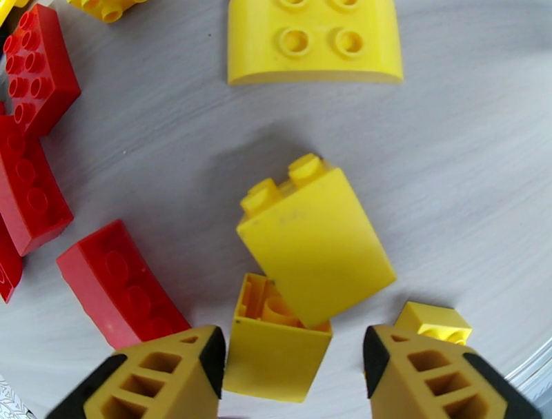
From point x=212, y=175 to the sloped yellow brick located at x=317, y=241 it is 4.9 cm.
From the rounded yellow brick located at x=313, y=41 to point x=186, y=45 it is 5.2 cm.
From the red brick located at x=121, y=287 to the small yellow brick located at x=435, y=322 it is 12.5 cm.
From point x=286, y=377 to point x=74, y=37 it is 17.2 cm.
From point x=160, y=334 to point x=376, y=167 it is 10.5 cm.
The camera depth at the rounded yellow brick located at x=313, y=41 is 7.5 cm.
The small yellow brick located at x=435, y=322 has a depth from the camera of 10.1 cm.
